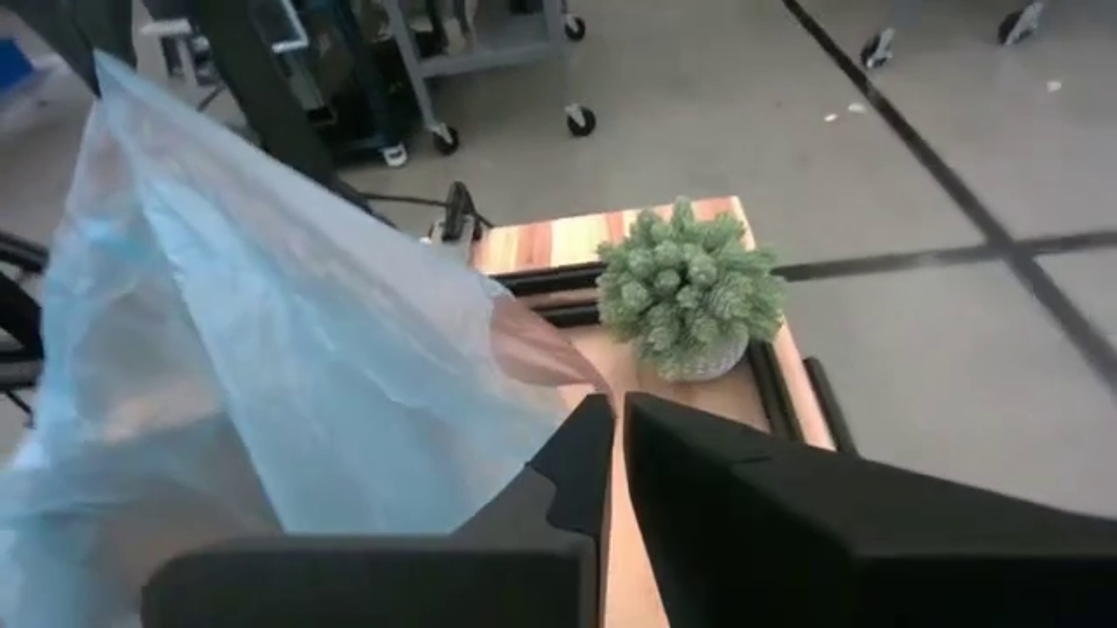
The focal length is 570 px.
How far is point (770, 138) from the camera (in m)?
2.151
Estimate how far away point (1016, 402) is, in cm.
125.1
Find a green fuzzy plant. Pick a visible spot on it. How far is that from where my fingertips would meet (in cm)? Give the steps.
Where the fingertips would meet: at (615, 413), depth ≈ 10.9 cm
Green fuzzy plant: at (692, 290), depth ≈ 42.5 cm
Ahead = object depth - fingertip depth = 42.5 - 10.9 = 31.6 cm
Right of the fingertips ≈ 8.8 cm
Down from the fingertips ≈ -3.8 cm
Total distance = √(ahead² + right² + down²) = √(31.6² + 8.8² + (-3.8)²) = 33.0 cm
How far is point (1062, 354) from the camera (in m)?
1.311
